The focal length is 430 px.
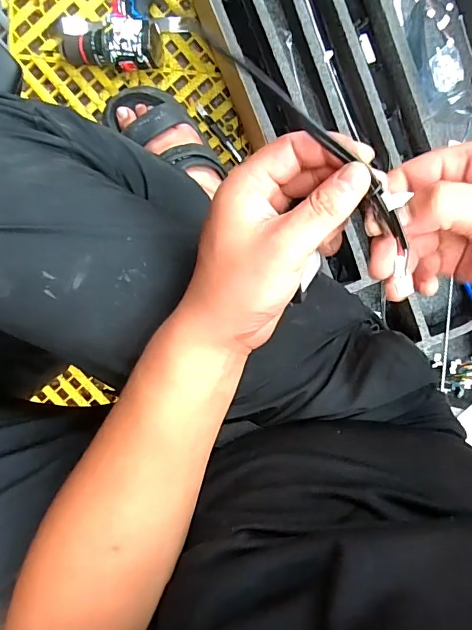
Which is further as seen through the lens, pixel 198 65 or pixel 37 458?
pixel 198 65

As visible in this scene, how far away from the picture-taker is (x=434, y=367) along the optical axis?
752 millimetres

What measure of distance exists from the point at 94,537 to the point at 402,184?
0.271m

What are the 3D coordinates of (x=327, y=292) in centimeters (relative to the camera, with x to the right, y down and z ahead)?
(7.4, -1.8, 35.2)

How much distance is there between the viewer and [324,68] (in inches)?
23.99

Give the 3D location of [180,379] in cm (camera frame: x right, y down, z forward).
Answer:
(-3.2, 3.8, 25.3)

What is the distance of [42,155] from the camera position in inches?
11.07

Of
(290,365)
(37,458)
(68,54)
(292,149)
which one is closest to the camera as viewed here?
(292,149)

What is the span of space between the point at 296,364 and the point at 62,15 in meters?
0.718

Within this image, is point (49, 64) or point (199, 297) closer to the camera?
point (199, 297)

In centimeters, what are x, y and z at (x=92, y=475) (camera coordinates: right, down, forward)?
(-8.7, 9.7, 26.1)

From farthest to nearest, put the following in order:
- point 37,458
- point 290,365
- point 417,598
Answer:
point 37,458 → point 290,365 → point 417,598

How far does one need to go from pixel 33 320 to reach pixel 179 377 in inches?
4.24

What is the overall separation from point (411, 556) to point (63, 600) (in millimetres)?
194

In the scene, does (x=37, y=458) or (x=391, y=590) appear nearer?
(x=391, y=590)

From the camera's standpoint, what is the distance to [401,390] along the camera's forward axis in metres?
0.336

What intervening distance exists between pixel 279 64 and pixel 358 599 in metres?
0.628

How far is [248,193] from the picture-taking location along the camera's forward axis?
243 millimetres

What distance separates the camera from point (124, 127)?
686 millimetres

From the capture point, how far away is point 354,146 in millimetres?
231

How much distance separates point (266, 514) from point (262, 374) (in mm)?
105

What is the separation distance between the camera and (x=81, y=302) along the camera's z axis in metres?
0.273

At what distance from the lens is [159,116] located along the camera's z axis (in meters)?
0.661
